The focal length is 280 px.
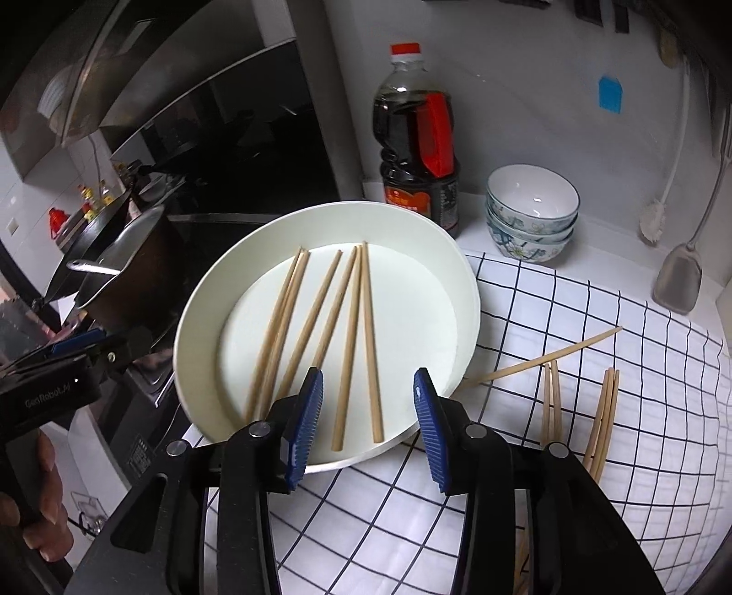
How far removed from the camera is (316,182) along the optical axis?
38.2 cm

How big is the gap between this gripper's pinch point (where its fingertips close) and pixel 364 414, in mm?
108

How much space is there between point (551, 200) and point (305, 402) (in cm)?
33.7

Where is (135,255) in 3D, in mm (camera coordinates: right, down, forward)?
(-258, -63, 229)

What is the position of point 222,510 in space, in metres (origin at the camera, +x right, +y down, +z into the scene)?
(-0.033, 0.044, 0.045)

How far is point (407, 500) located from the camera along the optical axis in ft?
0.632

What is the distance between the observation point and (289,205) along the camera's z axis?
443mm

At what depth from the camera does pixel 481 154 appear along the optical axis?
0.323 m

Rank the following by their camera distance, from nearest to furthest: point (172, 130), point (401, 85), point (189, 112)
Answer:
point (401, 85) → point (189, 112) → point (172, 130)

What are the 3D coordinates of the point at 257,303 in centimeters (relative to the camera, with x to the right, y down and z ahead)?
(-13.3, -1.1, 32.2)

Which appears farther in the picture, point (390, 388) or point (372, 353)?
point (372, 353)

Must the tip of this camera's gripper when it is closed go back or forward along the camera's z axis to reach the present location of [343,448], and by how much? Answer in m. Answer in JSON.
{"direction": "forward", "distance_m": 0.080}

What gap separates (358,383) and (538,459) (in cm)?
19.1

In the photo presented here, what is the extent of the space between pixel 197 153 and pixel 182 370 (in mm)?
459

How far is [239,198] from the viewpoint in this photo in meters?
0.479

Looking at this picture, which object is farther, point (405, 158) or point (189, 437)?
point (405, 158)

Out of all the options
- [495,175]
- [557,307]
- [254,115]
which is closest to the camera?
[557,307]

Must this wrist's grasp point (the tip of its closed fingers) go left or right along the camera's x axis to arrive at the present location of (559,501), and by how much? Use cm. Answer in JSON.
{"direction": "right", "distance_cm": 4.6}

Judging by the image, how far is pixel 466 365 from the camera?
17.4cm

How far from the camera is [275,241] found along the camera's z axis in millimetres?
336

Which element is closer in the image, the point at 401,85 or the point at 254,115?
the point at 401,85

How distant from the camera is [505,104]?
24.9 centimetres

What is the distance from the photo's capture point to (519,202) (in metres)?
0.274

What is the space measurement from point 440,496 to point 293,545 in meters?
0.134

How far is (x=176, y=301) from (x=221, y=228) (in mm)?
277

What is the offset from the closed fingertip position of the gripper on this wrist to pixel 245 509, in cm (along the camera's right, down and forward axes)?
(-2.8, 0.7, -8.3)

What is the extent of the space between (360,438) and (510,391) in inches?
5.69
